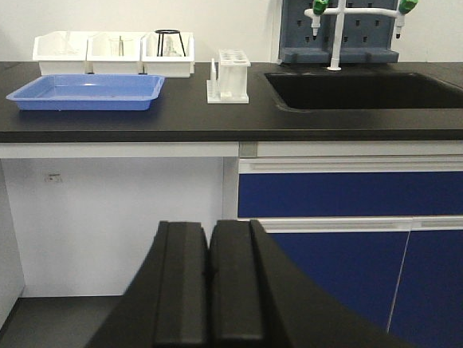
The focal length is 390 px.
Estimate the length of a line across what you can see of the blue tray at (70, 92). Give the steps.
Physical span ≈ 33.2 cm
Edges: (13, 92), (159, 92)
Span in the image = 159 - 13 = 146 px
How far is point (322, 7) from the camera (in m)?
1.066
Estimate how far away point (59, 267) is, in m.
1.320
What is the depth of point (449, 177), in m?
0.842
